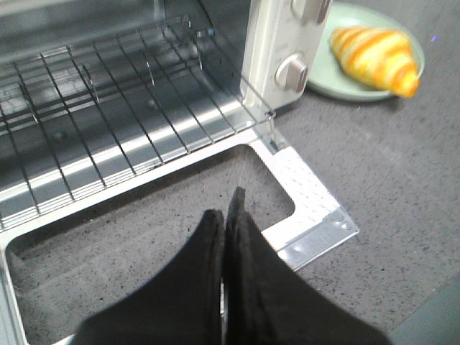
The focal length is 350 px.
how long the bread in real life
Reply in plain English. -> That's around 9.9 cm.
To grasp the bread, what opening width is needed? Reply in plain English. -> Probably around 7.0 cm.
